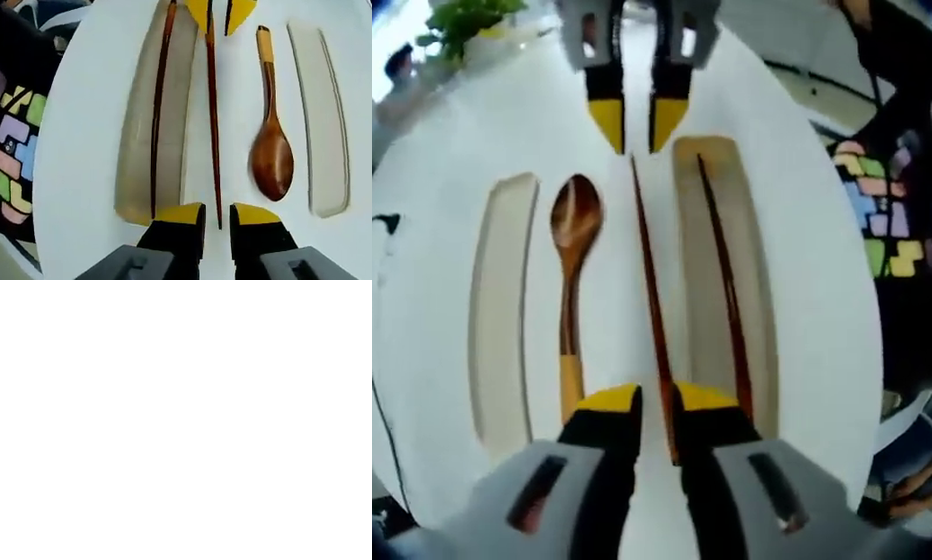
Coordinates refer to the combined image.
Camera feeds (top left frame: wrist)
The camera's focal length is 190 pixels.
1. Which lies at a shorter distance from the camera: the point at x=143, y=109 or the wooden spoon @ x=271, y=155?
wooden spoon @ x=271, y=155
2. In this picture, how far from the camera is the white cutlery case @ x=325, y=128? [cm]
16.0
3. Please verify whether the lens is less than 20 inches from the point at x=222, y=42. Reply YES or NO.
YES
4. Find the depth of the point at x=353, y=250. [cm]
13.0
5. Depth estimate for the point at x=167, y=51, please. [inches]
7.1
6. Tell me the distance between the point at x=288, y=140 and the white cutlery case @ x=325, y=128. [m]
0.051
